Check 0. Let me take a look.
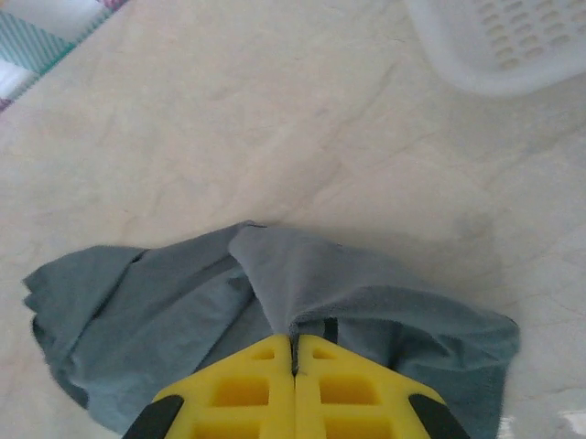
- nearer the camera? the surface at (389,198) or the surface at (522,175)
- The surface at (522,175).
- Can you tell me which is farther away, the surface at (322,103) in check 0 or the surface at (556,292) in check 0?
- The surface at (322,103) in check 0.
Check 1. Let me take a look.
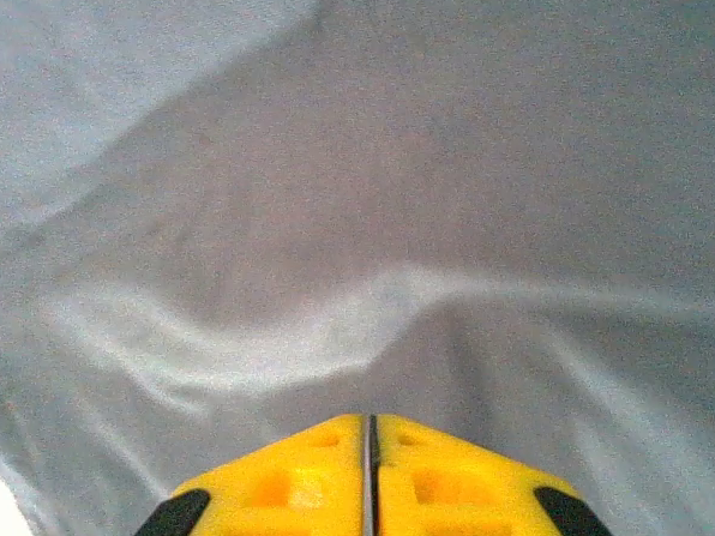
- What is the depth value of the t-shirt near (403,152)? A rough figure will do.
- 144 mm.
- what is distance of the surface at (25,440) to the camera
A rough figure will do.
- 384 mm.
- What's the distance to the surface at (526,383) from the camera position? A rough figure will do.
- 143 mm.
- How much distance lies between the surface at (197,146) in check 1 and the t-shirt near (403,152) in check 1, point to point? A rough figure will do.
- 93 mm.
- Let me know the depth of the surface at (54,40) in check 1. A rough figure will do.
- 222 mm.
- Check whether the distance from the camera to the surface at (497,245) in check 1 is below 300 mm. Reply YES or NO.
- YES.
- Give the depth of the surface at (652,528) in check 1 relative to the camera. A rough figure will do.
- 135 mm.
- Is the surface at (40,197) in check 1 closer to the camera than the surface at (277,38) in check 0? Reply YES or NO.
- YES.
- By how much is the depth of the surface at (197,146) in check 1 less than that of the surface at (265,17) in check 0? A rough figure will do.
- 170 mm.
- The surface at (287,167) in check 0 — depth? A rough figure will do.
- 348 mm.
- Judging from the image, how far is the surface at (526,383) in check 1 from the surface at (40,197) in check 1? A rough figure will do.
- 275 mm.
